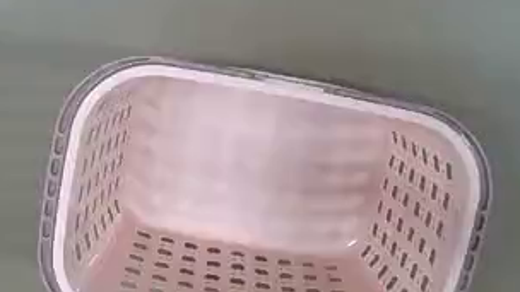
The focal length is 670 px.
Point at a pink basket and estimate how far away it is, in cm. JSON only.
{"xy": [264, 210], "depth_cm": 62.7}
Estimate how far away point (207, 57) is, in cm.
60.7
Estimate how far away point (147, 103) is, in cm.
60.2
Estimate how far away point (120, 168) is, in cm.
60.1
